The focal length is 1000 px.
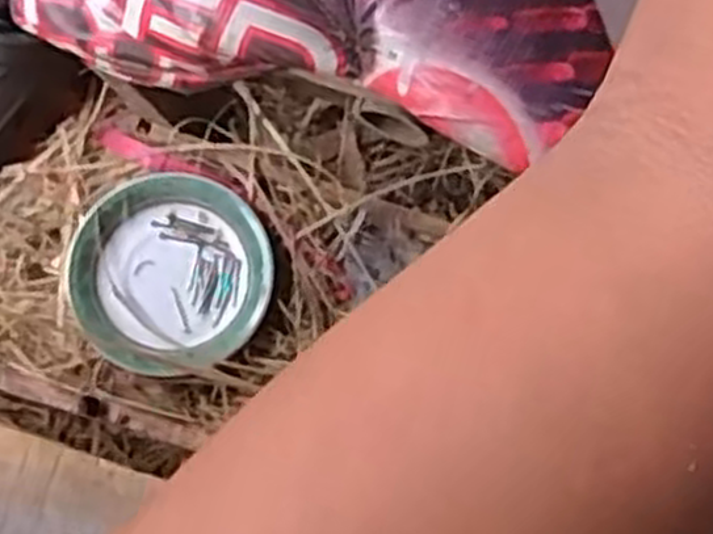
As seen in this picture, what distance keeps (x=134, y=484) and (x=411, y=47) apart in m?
0.238

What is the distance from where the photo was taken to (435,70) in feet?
1.524

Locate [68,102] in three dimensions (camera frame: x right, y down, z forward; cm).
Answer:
(-21.3, -12.2, 75.4)

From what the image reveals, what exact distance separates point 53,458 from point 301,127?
43.8 centimetres

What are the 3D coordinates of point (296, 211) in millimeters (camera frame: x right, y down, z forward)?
(-42, -38, 694)

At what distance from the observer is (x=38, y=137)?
75.0 centimetres

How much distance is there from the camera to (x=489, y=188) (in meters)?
0.693

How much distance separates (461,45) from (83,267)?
0.332 m

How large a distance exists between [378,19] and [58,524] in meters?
0.269

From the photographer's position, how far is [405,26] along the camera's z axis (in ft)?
1.545

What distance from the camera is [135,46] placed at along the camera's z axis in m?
0.527

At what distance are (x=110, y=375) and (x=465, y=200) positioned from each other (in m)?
0.270

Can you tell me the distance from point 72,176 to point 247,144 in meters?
0.128

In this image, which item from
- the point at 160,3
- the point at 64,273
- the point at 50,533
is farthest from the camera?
the point at 64,273

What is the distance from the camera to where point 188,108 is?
0.688 metres

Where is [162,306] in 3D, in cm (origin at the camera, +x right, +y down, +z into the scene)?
(-13.2, 2.7, 68.8)

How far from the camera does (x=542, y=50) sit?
45.9cm

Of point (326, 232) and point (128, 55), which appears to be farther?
point (326, 232)

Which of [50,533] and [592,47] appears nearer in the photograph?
[50,533]

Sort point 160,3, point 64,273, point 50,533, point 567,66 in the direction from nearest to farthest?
1. point 50,533
2. point 567,66
3. point 160,3
4. point 64,273

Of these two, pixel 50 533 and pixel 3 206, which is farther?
pixel 3 206

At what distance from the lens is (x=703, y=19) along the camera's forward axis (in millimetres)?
137

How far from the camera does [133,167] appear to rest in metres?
0.715
